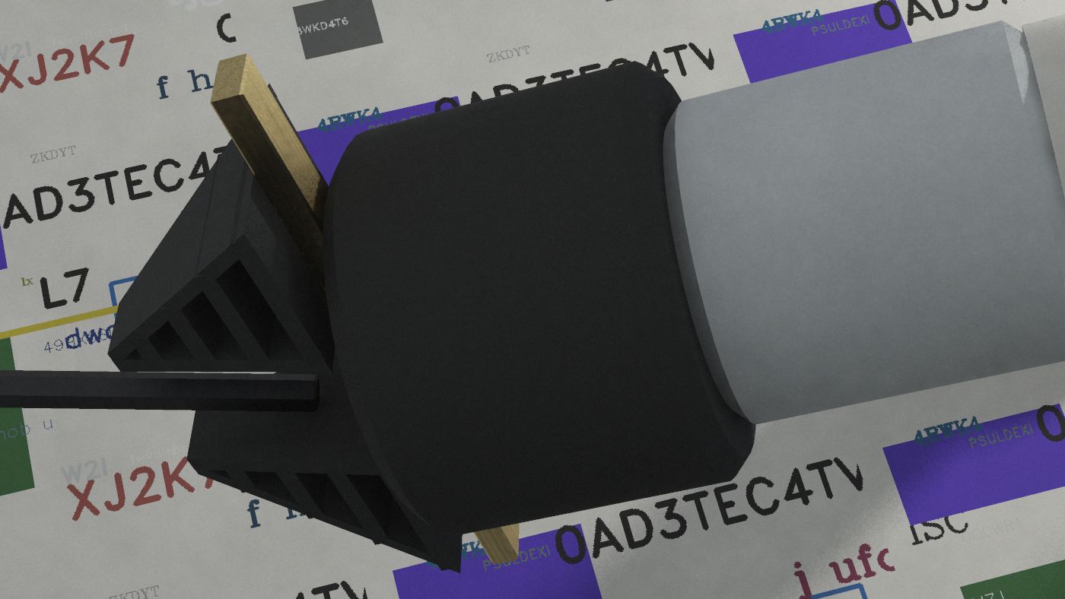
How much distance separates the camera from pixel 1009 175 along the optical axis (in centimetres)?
30.4

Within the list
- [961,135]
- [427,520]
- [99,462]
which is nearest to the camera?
[961,135]

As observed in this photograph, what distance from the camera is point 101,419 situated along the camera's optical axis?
777 mm

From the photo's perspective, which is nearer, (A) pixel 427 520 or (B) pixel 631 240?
(B) pixel 631 240

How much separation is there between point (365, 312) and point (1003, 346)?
0.347 feet

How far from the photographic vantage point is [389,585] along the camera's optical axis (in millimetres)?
749

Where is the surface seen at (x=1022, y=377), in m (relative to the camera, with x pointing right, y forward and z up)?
(0.200, 0.788, -0.032)

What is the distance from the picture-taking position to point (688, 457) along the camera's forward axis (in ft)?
1.069

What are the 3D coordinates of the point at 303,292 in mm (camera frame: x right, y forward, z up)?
(-40, 336, 1)

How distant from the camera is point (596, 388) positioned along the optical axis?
31.7 centimetres

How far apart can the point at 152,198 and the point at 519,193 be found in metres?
0.525

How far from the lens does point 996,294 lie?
0.310m

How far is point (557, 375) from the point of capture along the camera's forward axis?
1.039 ft

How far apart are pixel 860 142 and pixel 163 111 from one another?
1.867ft

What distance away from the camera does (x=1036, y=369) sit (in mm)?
790

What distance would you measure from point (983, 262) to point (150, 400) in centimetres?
16.1

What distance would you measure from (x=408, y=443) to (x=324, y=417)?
5.1cm

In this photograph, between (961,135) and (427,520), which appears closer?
(961,135)

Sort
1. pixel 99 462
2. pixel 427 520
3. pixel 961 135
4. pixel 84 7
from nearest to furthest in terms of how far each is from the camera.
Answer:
pixel 961 135 < pixel 427 520 < pixel 99 462 < pixel 84 7

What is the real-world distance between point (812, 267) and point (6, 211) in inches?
22.48

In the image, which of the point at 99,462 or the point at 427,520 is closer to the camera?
the point at 427,520

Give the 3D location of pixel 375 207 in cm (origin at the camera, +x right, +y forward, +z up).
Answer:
(-2.7, 32.8, 1.6)

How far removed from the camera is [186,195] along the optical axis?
82.0 centimetres
